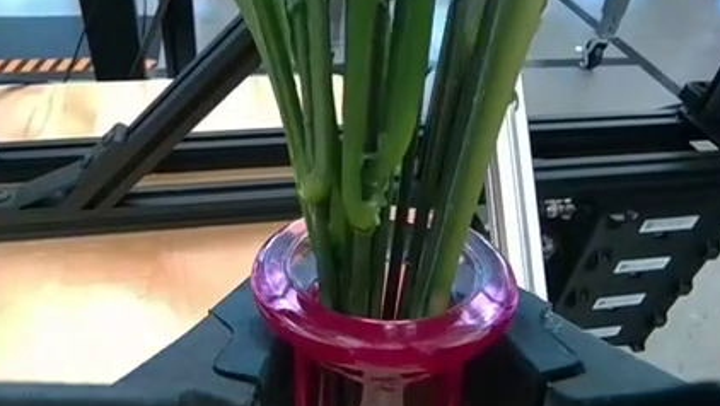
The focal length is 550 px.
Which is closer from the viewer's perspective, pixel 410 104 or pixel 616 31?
pixel 410 104

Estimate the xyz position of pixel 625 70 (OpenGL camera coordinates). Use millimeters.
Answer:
(1085, 546, -2347)

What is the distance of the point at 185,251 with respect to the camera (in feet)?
1.056

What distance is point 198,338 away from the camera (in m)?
0.068

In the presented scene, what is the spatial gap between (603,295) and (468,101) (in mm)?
431

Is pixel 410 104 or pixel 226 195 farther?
pixel 226 195

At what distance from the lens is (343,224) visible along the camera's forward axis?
0.076 metres

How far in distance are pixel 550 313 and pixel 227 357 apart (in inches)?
1.72

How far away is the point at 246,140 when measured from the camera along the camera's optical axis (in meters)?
0.371

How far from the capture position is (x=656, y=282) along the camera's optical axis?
0.456 m

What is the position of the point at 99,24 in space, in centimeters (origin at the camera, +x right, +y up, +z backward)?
(-36.0, 24.6, -72.5)

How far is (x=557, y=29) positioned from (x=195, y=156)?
8.556 ft

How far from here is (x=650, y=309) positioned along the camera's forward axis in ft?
1.579

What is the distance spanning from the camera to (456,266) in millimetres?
83

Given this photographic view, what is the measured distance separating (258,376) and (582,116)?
1.373 feet

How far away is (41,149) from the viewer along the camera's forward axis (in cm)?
34.0

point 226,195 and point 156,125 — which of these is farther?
point 226,195
